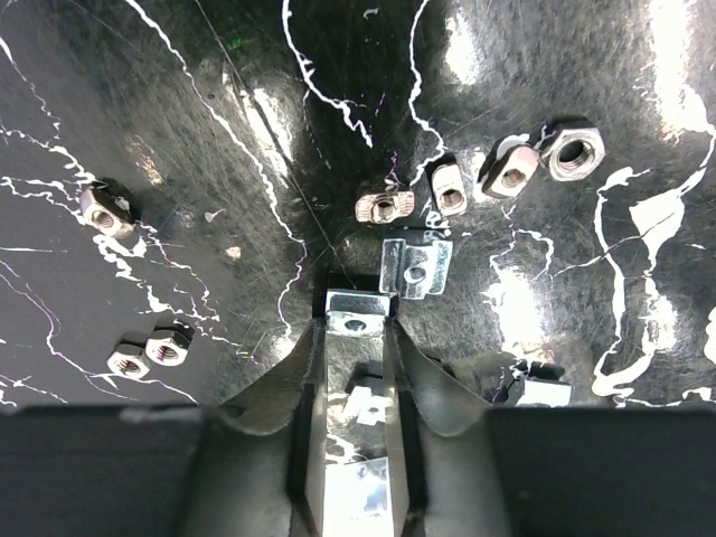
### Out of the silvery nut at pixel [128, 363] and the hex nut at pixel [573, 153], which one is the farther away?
The silvery nut.

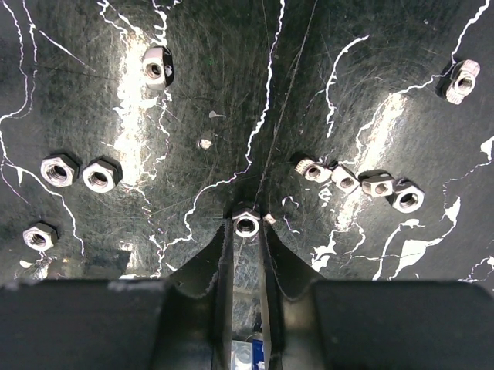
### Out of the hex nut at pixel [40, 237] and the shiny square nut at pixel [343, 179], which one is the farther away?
The hex nut.

